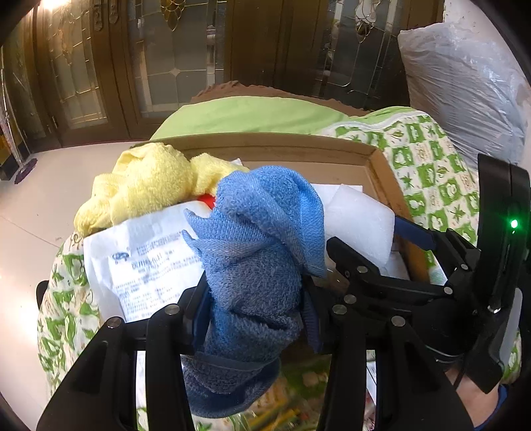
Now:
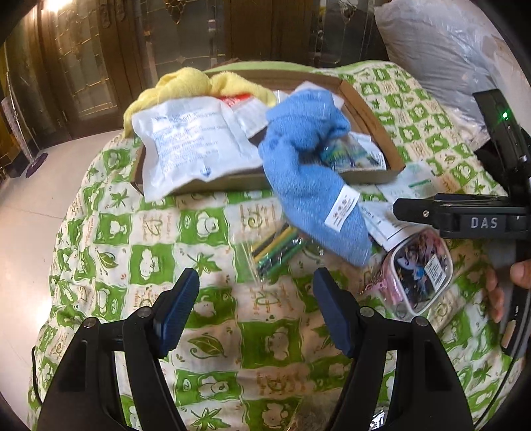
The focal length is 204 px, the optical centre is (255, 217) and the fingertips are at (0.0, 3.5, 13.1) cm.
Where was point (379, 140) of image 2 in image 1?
[406, 244]
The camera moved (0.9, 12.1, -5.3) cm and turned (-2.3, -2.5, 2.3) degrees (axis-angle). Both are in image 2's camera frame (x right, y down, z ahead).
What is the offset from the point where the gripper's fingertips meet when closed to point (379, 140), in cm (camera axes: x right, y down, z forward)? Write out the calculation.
In image 1: (406, 244)
Lens distortion: too large to triangulate
Depth by eye ~ 20.6 cm
Right of the camera ~ 15.5 cm
Down from the camera ~ -9.7 cm
Offset = (right, down, depth) - fingertips = (15.5, -9.7, 20.6) - (0.0, 3.5, 13.1) = (15.5, -13.2, 7.5) cm
Would the fingertips close on that exact spot? no
